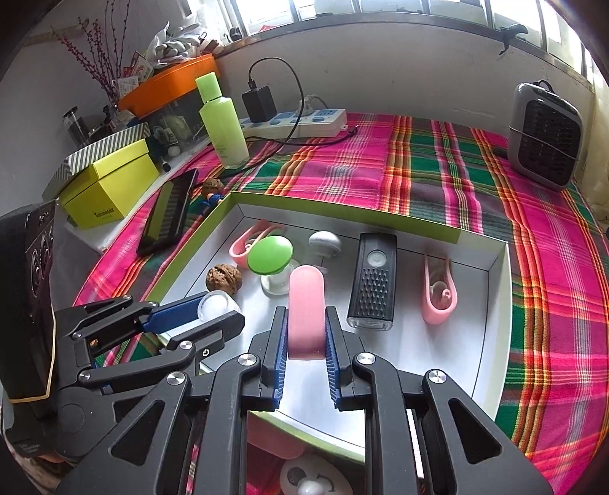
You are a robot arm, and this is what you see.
> The spot at pixel column 324, row 266 is how far from the camera?
179 mm
> How much extra depth does the spot at pixel column 129, row 304 have over the spot at pixel column 435, row 377?
73 mm
> The spot at pixel column 137, row 322 vs the spot at pixel column 220, row 241: is the first one farther from the camera? (Y/N)
N
> Find the real distance, not the image one, between the spot at pixel column 435, row 377 and the spot at pixel column 220, row 241.
208 mm
> In this image, which is closer: the spot at pixel column 253, row 424 or the spot at pixel column 382, row 198?
The spot at pixel column 253, row 424
